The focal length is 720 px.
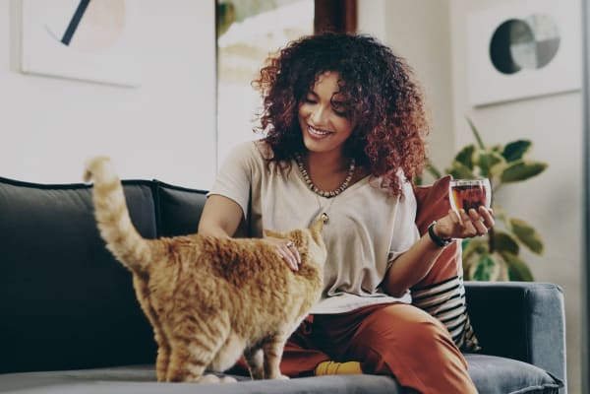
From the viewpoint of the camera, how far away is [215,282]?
48.8 inches

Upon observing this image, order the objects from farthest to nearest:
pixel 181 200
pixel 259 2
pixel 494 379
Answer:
1. pixel 259 2
2. pixel 181 200
3. pixel 494 379

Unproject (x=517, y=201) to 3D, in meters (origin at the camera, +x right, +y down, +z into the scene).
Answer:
(1.11, 0.02, 3.56)

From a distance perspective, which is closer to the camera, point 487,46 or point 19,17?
point 19,17

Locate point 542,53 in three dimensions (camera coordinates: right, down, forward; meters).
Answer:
(1.20, -0.69, 3.47)

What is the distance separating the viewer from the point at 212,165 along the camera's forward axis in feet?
9.16

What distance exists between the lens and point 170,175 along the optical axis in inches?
104

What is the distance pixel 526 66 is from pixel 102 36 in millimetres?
2098

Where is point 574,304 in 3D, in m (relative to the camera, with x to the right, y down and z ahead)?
(1.31, 0.51, 3.36)

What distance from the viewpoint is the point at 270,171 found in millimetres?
1759

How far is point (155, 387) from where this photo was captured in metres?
1.21

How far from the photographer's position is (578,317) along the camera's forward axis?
10.8 feet

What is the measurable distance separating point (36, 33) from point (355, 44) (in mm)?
1121

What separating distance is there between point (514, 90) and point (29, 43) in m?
2.34

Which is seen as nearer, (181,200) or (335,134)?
(335,134)

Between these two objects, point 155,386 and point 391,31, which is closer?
point 155,386

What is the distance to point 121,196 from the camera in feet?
3.80

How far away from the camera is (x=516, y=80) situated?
358 centimetres

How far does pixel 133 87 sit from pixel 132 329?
105 centimetres

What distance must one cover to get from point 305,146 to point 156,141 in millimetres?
973

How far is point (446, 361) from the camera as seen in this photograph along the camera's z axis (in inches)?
58.0

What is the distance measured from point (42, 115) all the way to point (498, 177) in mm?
2141

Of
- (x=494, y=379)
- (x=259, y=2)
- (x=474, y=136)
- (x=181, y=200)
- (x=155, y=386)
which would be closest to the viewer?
(x=155, y=386)
